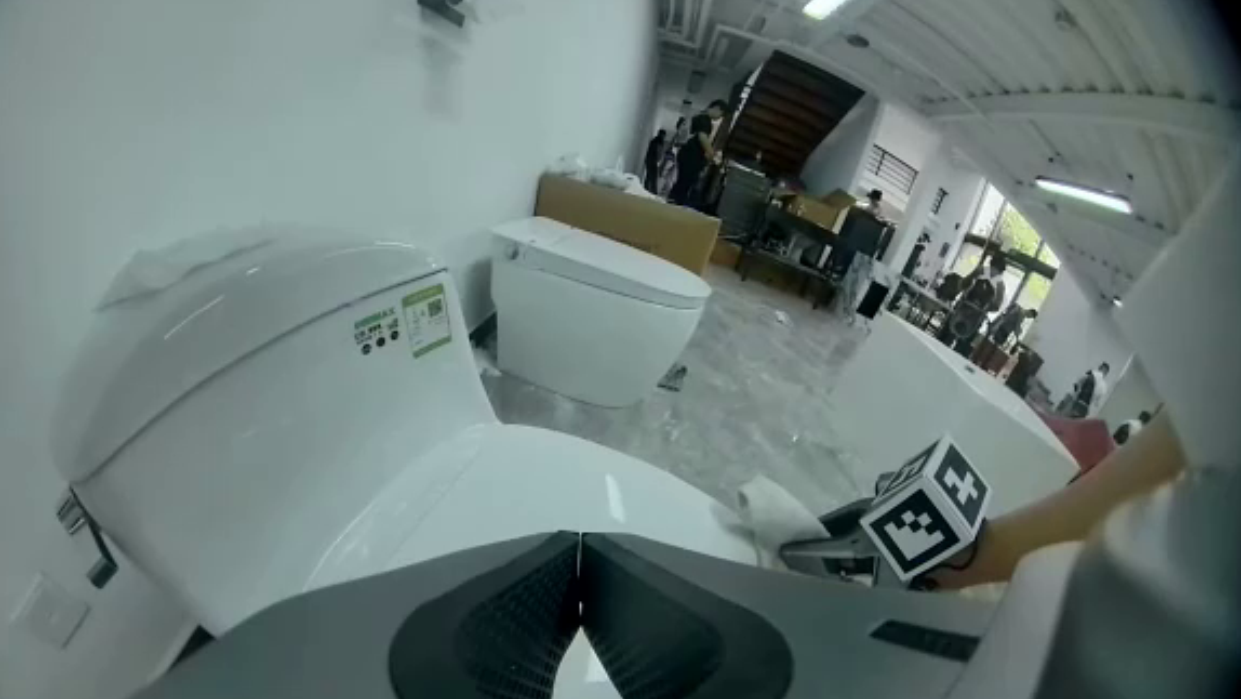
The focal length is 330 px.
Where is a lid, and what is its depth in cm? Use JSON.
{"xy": [563, 249], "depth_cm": 93.2}
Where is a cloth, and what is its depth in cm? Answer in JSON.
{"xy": [779, 520], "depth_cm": 28.9}
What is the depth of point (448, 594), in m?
0.06
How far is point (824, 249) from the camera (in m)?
3.29
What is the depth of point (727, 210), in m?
3.50
